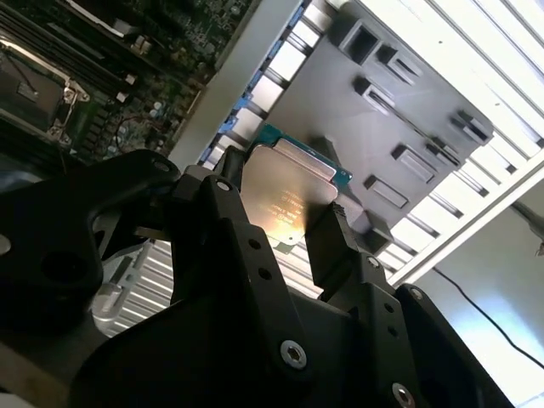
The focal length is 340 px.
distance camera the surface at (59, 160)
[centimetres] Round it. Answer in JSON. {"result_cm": 37}
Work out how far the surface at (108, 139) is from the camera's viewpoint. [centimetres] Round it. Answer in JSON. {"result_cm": 36}
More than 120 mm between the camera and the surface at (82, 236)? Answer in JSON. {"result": false}
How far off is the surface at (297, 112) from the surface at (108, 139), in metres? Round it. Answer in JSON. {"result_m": 0.20}
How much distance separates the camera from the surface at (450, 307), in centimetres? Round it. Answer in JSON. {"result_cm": 54}
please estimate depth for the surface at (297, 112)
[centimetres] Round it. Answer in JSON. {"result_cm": 36}
